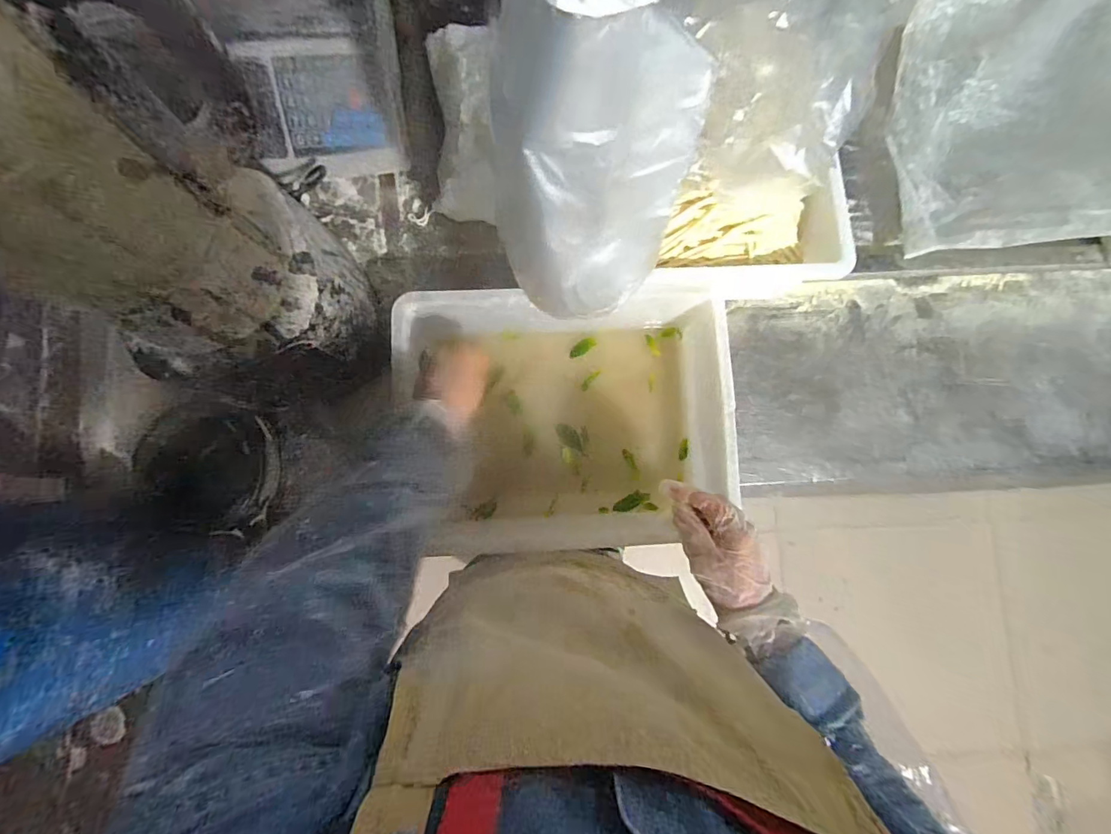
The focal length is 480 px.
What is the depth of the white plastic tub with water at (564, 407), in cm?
54.2
